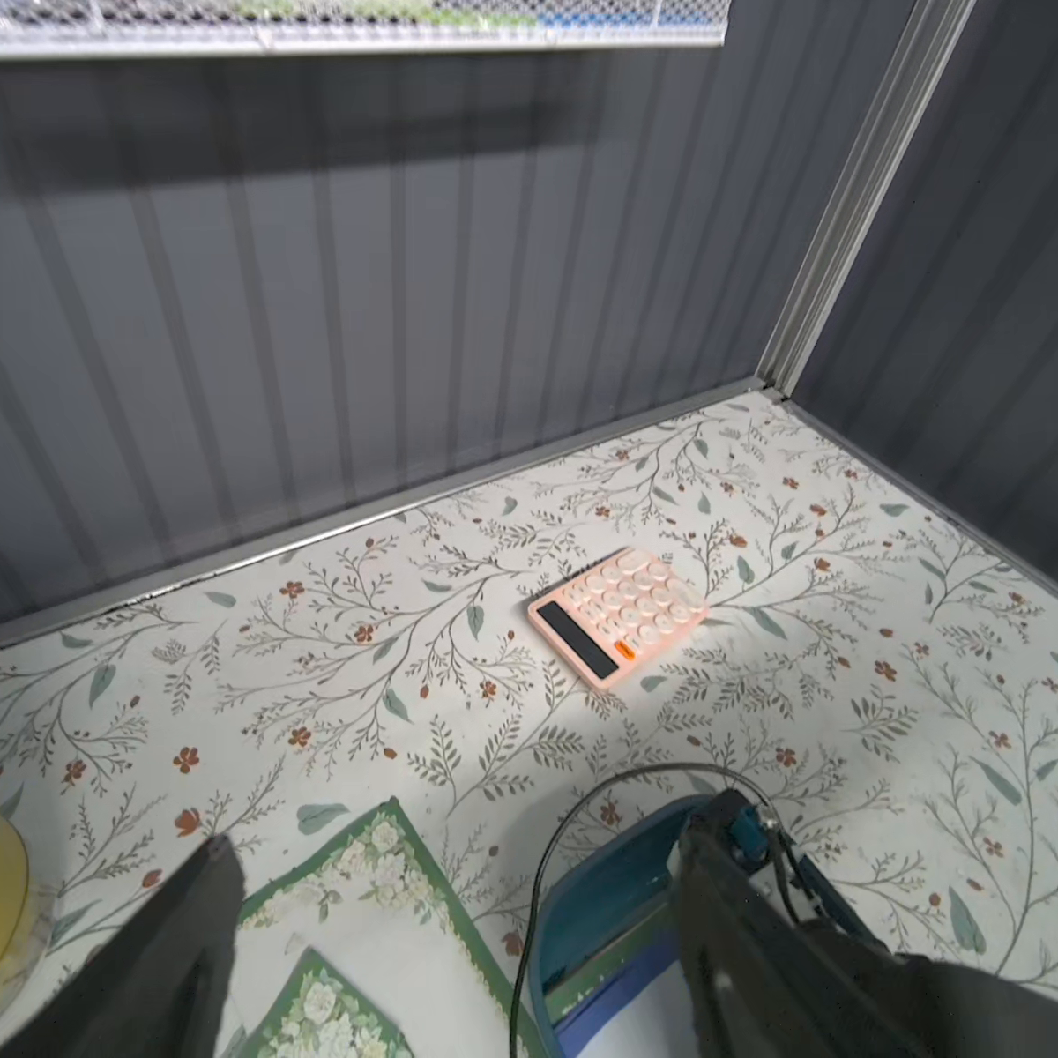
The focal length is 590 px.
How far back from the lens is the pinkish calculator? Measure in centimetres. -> 48 centimeters
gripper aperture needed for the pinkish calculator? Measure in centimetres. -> 9 centimeters
